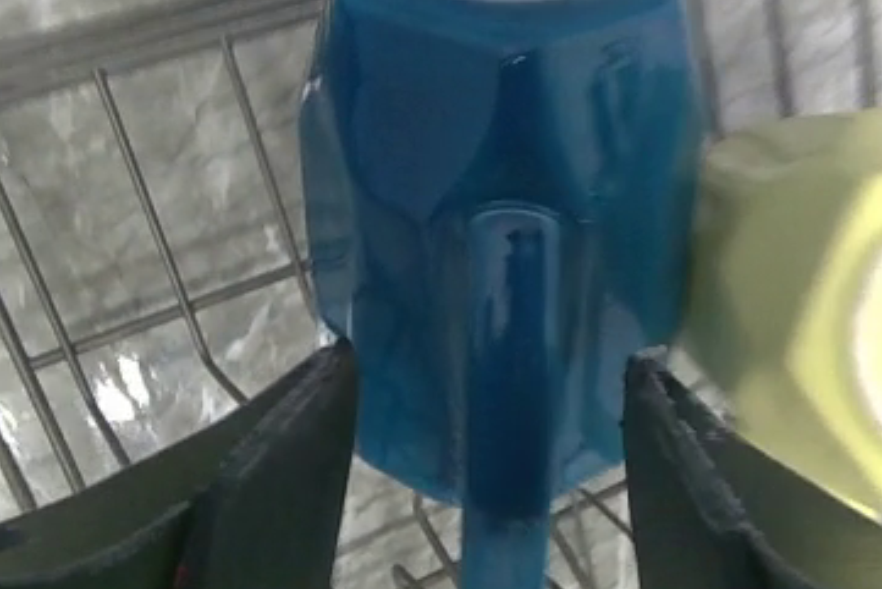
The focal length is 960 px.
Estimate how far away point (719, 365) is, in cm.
17.9
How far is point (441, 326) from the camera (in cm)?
16.2
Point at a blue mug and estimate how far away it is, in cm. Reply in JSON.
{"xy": [506, 118], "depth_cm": 14.8}
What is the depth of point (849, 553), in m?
0.075
